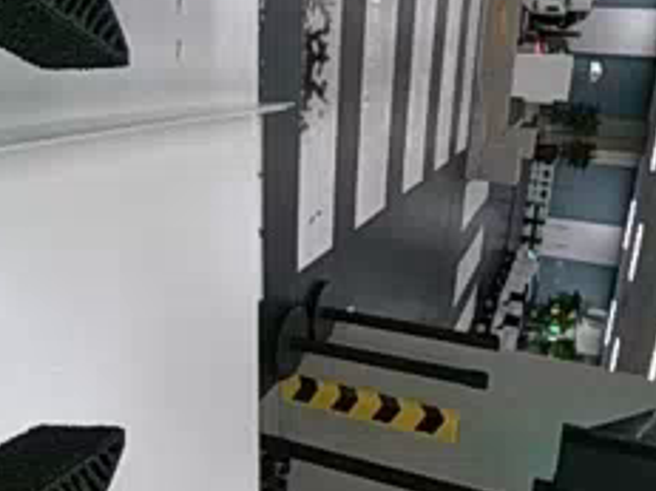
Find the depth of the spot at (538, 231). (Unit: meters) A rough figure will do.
15.40 meters or so.
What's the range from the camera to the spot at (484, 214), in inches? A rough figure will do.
Depth: 341 inches.
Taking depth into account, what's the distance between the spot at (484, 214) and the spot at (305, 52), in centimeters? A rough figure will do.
Around 658 centimeters, point to point.
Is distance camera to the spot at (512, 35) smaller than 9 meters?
yes
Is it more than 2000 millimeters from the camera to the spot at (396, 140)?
yes
